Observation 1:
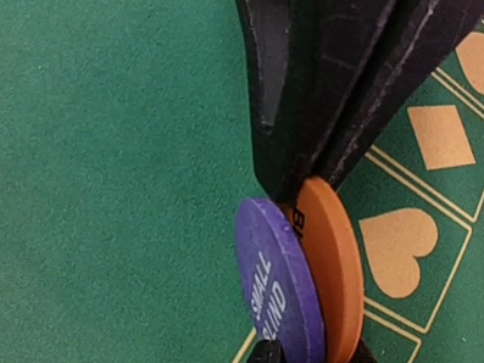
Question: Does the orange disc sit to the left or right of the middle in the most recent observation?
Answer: right

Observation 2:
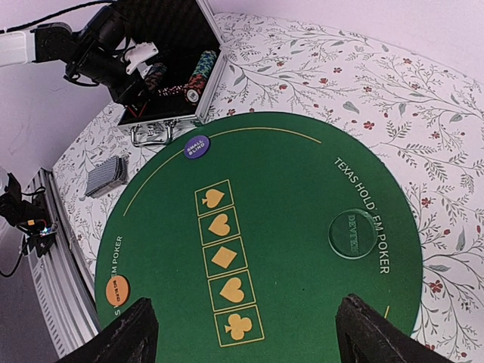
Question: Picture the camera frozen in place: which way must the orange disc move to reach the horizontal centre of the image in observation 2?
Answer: right

